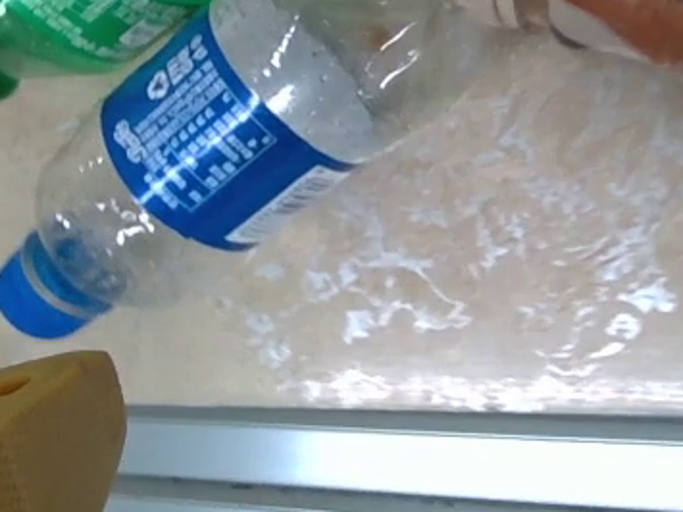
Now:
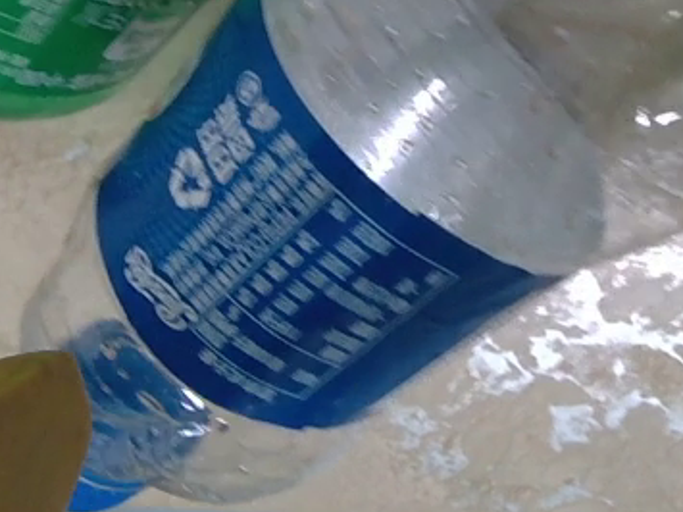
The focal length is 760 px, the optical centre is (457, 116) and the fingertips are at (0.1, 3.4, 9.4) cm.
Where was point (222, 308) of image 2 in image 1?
[161, 149]
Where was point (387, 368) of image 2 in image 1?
[239, 200]
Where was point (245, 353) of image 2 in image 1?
[167, 176]
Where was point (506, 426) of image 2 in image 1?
[318, 326]
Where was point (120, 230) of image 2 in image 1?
[115, 113]
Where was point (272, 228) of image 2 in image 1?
[194, 105]
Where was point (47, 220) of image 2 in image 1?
[34, 171]
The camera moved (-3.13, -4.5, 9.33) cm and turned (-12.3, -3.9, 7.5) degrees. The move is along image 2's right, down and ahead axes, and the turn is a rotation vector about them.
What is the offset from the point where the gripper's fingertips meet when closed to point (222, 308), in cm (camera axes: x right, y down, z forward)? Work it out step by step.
In image 1: (161, 149)
Lens distortion: small
Corrected for the turn = (161, 149) rotated by (12.3, 3.9, -7.5) degrees = (213, 21)
Disparity in y = 21 − 308 = -287 px
Pixels from centre = 21 − 116 = -95 px
Depth = (focal length × move down − pixels from centre × move ahead) / disparity = (760 × (-4.5) − (-95) × 9.33) / (-287) = (-3420 − (-886.35)) / (-287) = -2533.65 / (-287) = 8.8 cm
Right of the camera = (x − centre x) × depth / focal length = (222 − 457) × 8.8 / 760 = -2.7 cm
Down from the camera = (y − centre y) × depth / focal length = (308 − 116) × 8.8 / 760 = 2.2 cm
From the fingertips = (right, down, depth) − fingertips = (-2.7, 2.2, 8.8) − (0.1, 3.4, 9.4) = (-2.8, -1.2, -0.6) cm
Between the fingers? maybe
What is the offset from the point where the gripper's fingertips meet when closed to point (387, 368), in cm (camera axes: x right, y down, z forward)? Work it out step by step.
In image 1: (239, 200)
Lens distortion: small
Corrected for the turn = (239, 200) rotated by (12.3, 3.9, -7.5) degrees = (297, 60)
Disparity in y = 60 − 368 = -308 px
Pixels from centre = 60 − 116 = -56 px
Depth = (focal length × move down − pixels from centre × move ahead) / disparity = (760 × (-4.5) − (-56) × 9.33) / (-308) = (-3420 − (-522.48)) / (-308) = -2897.52 / (-308) = 9.4 cm
Right of the camera = (x − centre x) × depth / focal length = (387 − 457) × 9.4 / 760 = -0.9 cm
Down from the camera = (y − centre y) × depth / focal length = (368 − 116) × 9.4 / 760 = 3.1 cm
From the fingertips = (right, down, depth) − fingertips = (-0.9, 3.1, 9.4) − (0.1, 3.4, 9.4) = (-1.0, -0.3, 0.0) cm
Between the fingers? yes
